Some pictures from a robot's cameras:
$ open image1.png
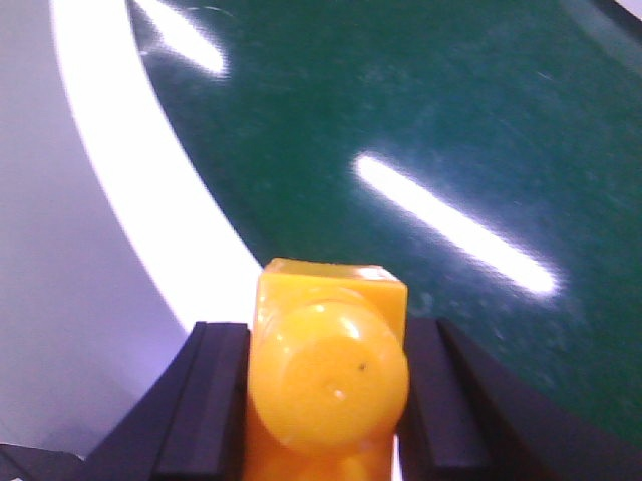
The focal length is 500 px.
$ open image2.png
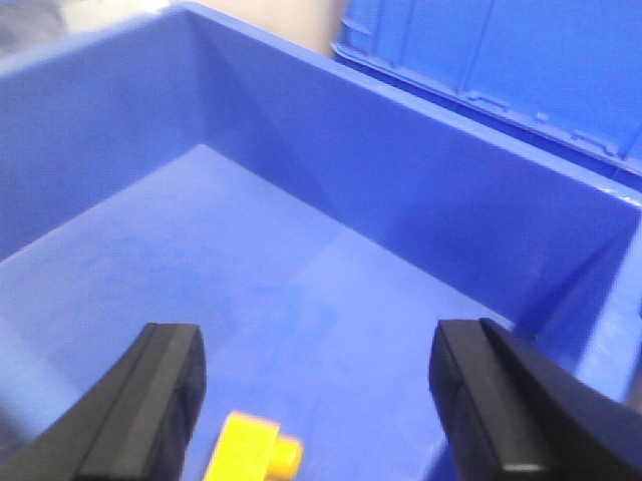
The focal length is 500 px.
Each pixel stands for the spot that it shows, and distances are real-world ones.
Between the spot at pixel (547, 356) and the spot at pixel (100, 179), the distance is 44.3 cm.
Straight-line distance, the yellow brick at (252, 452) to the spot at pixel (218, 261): 23.3 cm.
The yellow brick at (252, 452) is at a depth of 30.3 cm.
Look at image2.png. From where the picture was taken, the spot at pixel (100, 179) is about 52.0 cm away.
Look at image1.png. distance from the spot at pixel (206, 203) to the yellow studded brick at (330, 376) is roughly 27.7 cm
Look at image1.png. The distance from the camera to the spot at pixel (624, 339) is 35.4 cm.
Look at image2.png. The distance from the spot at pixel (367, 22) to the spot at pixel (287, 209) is 21.4 cm.
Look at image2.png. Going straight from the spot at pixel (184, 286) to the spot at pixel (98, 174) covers 15.2 cm.
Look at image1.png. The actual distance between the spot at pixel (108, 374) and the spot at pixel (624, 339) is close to 86.5 cm.
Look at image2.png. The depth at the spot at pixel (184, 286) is 47.8 cm.
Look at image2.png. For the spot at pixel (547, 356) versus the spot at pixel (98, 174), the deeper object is the spot at pixel (98, 174).
